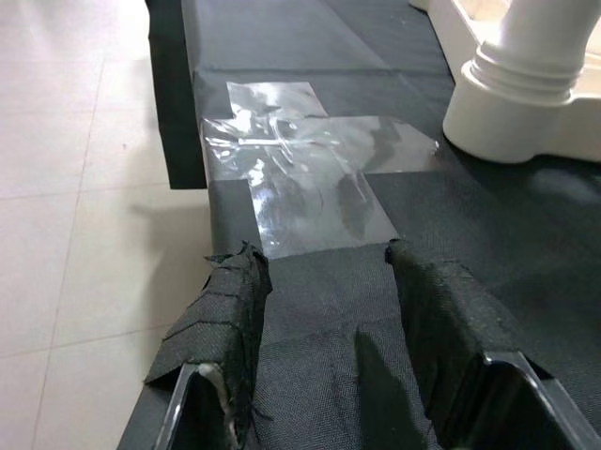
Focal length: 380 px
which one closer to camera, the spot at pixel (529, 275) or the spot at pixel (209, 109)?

spot at pixel (529, 275)

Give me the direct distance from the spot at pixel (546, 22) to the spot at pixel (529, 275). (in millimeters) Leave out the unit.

109

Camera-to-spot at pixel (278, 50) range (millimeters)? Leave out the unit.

288

